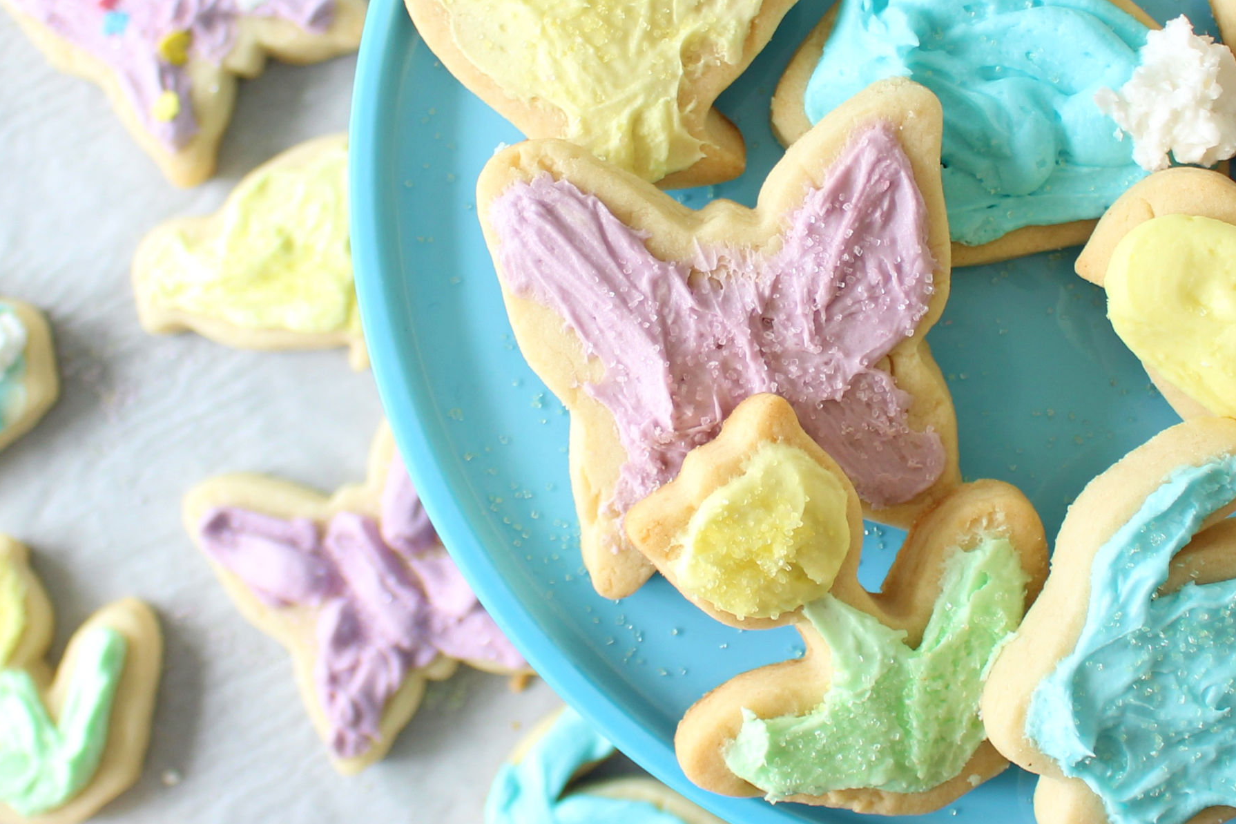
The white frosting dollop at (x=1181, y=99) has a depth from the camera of 30.1 centimetres.
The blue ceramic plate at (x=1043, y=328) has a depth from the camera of 32.9 centimetres.
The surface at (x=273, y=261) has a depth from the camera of 44.1 centimetres.
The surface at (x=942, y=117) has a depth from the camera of 31.2 centimetres.
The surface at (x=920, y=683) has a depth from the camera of 31.2 centimetres.
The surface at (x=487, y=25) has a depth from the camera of 32.6 centimetres.
